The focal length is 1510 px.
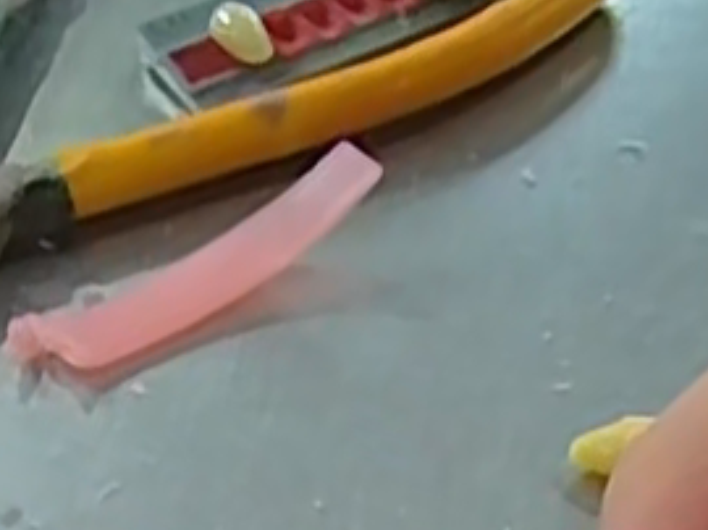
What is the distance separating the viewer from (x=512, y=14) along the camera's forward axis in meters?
0.237

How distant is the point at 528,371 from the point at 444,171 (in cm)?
4.1

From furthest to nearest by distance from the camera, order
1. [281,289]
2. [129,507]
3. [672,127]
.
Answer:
1. [672,127]
2. [281,289]
3. [129,507]

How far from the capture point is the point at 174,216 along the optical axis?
21.5 centimetres

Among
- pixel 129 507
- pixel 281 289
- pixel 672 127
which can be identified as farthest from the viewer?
pixel 672 127

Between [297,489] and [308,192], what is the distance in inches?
1.77

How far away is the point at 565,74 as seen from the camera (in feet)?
0.784

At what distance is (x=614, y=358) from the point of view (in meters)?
0.196

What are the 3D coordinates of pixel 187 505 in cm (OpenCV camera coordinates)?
(-2.0, 2.9, 17.9)

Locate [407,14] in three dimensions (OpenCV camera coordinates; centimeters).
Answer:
(0.9, -4.1, 24.8)

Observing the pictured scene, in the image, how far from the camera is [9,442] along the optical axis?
18.6 cm

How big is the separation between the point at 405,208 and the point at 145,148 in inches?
1.50

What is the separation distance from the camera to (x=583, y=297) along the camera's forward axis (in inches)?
8.01

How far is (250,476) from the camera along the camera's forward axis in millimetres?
183

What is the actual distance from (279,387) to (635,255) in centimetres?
5.4

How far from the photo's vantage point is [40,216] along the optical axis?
211 mm

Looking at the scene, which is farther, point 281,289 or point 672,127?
point 672,127

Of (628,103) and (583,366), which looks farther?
(628,103)

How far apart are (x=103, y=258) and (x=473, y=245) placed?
0.052 meters

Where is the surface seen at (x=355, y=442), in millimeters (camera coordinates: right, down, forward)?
(0, 22, 186)

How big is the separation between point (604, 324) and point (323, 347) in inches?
1.46

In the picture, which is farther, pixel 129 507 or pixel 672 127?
pixel 672 127

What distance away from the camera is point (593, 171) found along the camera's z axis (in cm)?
22.3
